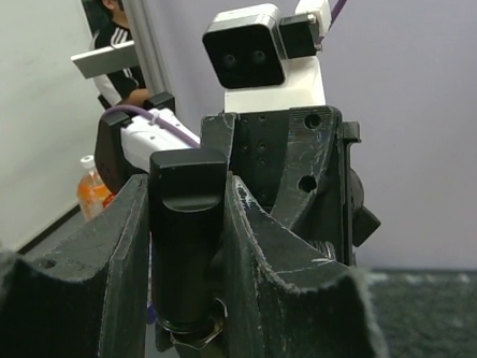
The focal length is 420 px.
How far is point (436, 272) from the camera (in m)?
0.033
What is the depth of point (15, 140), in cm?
246.2
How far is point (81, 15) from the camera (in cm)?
290.1
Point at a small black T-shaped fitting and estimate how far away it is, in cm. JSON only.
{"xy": [189, 232], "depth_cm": 13.2}
